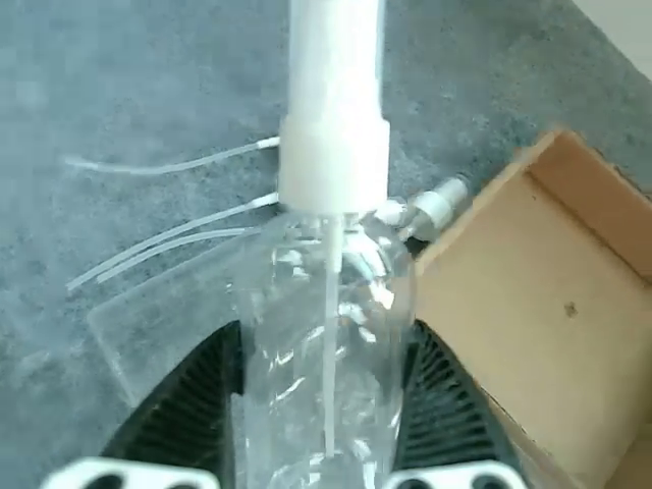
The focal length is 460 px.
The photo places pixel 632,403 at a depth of 24.4 cm.
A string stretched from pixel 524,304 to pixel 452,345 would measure 5.1 cm.
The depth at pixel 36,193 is 21.0 cm.
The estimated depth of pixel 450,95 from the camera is 30.0 cm.
